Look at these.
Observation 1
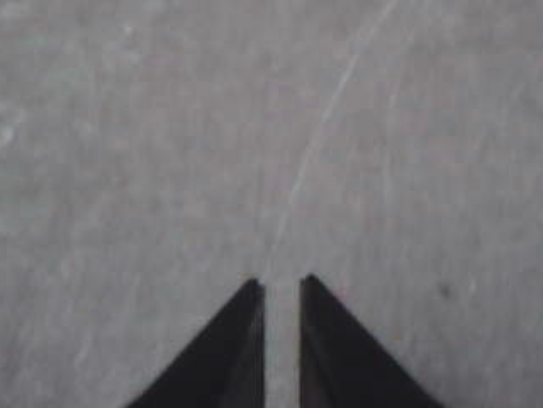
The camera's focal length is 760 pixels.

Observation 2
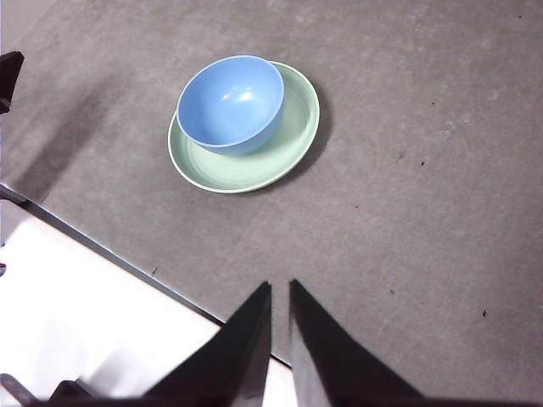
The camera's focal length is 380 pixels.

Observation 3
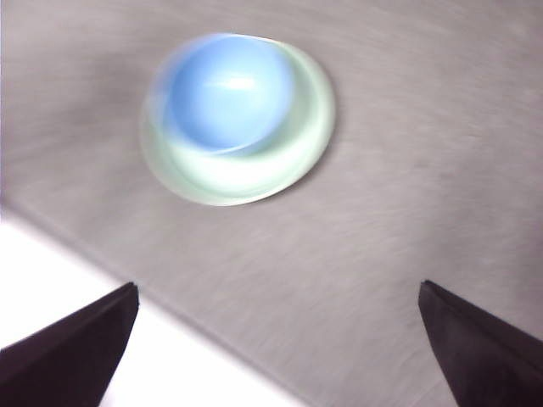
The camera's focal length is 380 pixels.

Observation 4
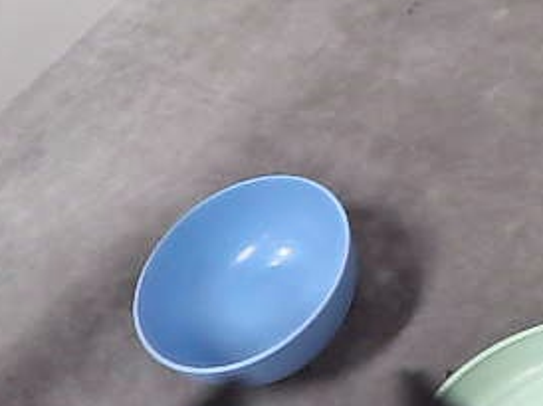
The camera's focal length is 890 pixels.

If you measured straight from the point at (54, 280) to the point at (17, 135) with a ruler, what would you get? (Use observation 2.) 28.0 cm
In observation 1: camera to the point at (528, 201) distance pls 28.1 cm
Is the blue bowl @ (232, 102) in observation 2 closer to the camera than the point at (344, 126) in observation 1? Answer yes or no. no
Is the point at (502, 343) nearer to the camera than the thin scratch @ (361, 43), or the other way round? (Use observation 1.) the point at (502, 343)
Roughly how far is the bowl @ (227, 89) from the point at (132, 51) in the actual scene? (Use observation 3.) 17.3 cm
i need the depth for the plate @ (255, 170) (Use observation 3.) 40.8 cm
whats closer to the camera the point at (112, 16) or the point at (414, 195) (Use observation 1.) the point at (414, 195)
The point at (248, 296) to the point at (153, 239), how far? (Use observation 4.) 11.7 cm
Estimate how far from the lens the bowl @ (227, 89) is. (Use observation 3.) 42.8 cm
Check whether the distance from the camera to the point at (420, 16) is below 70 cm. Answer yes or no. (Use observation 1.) yes
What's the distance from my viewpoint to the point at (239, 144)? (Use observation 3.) 40.9 cm
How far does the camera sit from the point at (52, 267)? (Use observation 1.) 27.7 cm
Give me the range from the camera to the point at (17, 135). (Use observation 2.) 60.8 cm
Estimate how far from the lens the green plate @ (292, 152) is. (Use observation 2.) 46.4 cm
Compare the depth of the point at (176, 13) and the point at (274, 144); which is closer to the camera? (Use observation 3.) the point at (274, 144)
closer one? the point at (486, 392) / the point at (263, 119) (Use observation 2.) the point at (486, 392)
